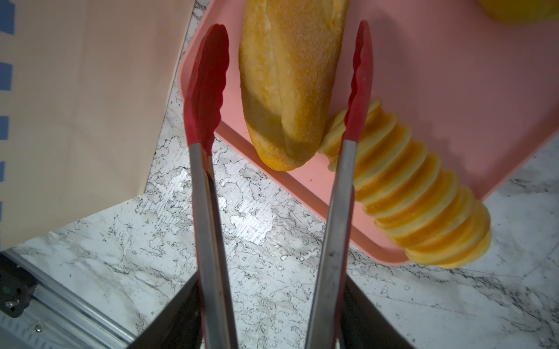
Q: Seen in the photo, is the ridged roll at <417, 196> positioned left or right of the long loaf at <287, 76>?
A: right
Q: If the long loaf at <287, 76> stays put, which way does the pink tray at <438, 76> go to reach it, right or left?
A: left
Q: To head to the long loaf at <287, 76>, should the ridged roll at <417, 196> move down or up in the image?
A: up
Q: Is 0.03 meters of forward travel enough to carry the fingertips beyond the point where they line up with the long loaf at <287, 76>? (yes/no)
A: no
